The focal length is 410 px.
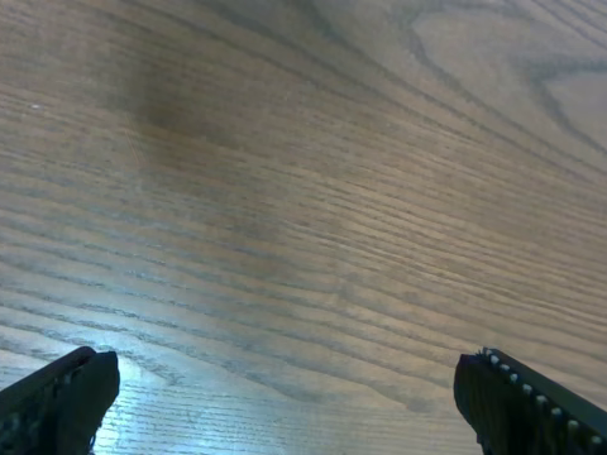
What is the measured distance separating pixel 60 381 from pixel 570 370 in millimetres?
365

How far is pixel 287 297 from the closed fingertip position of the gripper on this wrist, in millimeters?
157

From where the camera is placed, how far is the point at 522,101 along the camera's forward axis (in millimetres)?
296

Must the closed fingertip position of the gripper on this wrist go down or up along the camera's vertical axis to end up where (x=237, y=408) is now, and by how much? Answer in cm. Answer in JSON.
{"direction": "down", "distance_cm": 7.6}

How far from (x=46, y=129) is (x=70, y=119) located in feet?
0.04

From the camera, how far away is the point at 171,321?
23.2cm

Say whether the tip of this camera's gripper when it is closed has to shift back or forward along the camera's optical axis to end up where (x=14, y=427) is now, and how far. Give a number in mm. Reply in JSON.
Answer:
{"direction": "back", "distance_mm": 31}

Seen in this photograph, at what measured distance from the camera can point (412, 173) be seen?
10.73 inches

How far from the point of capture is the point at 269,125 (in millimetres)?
243

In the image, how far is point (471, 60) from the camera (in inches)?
11.06

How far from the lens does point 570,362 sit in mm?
323

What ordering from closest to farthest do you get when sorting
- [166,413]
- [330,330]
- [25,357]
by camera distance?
[25,357]
[166,413]
[330,330]

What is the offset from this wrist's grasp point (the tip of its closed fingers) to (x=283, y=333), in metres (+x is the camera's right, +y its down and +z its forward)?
(-0.008, 0.031, 0.157)

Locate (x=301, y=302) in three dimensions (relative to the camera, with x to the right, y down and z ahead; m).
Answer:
(-0.001, 0.046, 0.255)

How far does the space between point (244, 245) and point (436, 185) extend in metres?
0.14

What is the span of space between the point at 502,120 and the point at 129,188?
0.822ft

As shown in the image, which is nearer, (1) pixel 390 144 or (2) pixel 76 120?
(2) pixel 76 120

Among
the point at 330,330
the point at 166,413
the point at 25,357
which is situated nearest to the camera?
the point at 25,357

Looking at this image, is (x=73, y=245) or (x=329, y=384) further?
(x=329, y=384)

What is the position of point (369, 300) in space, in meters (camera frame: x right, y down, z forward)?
(0.043, 0.047, 0.269)

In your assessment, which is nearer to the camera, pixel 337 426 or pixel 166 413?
pixel 166 413

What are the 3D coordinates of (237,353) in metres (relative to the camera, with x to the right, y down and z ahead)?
(-0.040, 0.075, 0.245)

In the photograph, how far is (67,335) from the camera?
216mm

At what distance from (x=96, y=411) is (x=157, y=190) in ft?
0.50

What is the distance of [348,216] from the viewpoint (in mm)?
261

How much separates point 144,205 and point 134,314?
0.06m

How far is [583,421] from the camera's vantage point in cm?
6.4
